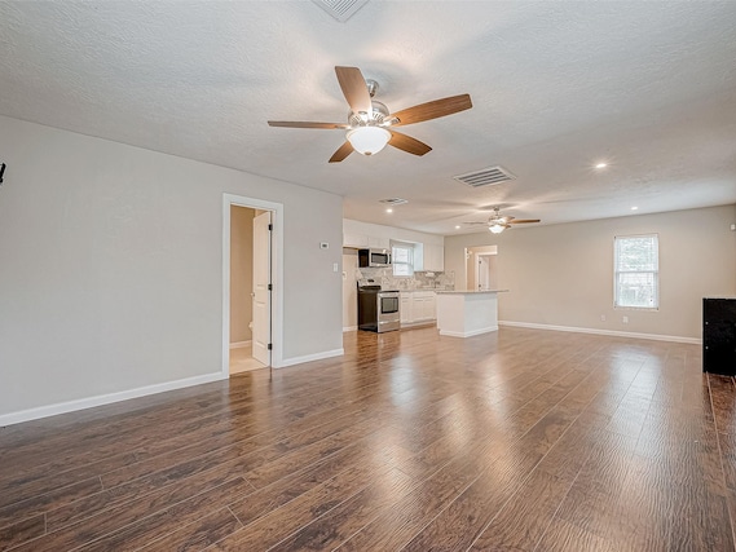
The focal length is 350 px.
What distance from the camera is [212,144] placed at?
327cm

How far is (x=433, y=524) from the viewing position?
1.65m

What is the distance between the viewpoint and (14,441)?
7.73 feet

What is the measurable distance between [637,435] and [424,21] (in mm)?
3100

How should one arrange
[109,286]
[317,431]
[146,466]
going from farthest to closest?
[109,286]
[317,431]
[146,466]

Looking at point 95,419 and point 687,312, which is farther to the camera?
point 687,312

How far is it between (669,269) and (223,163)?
26.1ft

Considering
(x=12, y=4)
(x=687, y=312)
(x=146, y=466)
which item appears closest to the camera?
(x=12, y=4)

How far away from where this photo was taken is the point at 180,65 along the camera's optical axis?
6.83 ft

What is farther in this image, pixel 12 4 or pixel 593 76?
pixel 593 76

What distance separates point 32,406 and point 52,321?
27.7 inches

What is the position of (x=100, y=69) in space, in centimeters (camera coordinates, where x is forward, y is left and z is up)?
(210, 169, 130)

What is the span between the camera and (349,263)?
7.98 m

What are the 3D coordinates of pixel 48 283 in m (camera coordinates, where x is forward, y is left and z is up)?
(2.80, 2.72, -0.07)

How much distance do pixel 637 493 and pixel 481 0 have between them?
2631 mm

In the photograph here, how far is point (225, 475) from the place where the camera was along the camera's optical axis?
2.01 meters

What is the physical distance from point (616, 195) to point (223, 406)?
6.10m

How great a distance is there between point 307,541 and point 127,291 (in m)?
2.86

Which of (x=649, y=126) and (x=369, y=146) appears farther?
(x=649, y=126)

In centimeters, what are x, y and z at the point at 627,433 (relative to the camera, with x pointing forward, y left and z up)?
(267, -190, -116)

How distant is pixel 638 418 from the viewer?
2.98 meters

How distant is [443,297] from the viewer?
730 centimetres

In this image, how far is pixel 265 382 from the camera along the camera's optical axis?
3.86 m
